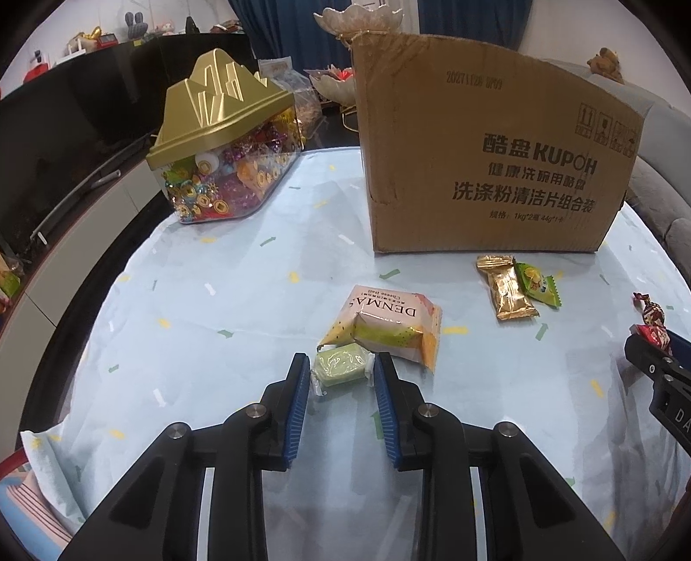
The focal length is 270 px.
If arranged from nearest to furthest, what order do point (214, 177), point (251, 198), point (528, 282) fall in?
point (528, 282) < point (214, 177) < point (251, 198)

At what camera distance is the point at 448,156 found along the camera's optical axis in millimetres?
135

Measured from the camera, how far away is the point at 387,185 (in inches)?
5.98

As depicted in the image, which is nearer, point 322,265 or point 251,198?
point 322,265

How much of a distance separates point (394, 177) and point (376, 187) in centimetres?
1.3

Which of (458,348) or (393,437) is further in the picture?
(458,348)

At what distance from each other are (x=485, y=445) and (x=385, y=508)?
6.3 centimetres

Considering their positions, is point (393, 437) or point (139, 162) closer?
point (393, 437)

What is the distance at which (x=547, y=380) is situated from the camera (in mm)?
116

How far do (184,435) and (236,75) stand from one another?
1.069 ft

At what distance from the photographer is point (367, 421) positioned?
11.8 cm

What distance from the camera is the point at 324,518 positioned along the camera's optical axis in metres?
0.085

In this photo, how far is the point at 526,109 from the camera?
10.4cm

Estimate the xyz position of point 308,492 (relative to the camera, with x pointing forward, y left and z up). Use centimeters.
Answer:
(9.5, 1.7, -9.8)

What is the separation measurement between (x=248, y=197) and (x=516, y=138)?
9.51 inches

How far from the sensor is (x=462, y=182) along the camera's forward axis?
147 millimetres

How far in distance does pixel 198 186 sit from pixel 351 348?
22.5 cm

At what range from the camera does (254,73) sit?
10.68 inches

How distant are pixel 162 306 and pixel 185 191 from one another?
0.128m

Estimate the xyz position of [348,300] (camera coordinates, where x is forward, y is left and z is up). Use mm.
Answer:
(143, -2, -10)

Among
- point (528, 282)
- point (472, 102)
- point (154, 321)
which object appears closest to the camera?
point (472, 102)

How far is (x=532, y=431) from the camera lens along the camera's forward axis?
0.099 meters

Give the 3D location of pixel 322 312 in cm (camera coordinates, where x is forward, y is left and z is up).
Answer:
(16.7, 1.4, -2.0)
